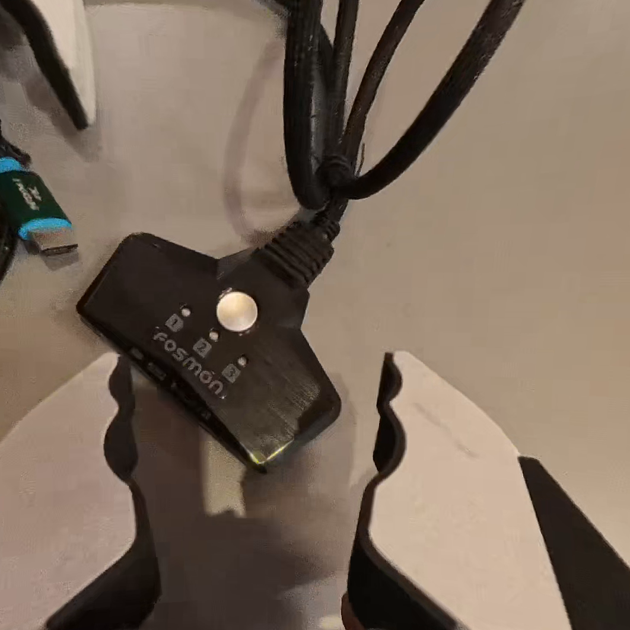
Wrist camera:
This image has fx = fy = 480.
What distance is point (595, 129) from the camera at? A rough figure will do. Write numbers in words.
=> twenty-seven centimetres
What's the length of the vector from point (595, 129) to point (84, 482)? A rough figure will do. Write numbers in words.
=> twenty-eight centimetres
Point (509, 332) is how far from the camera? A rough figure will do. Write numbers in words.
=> twenty-one centimetres
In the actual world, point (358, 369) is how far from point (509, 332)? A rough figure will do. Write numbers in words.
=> seven centimetres
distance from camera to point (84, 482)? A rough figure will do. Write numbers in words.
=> eight centimetres
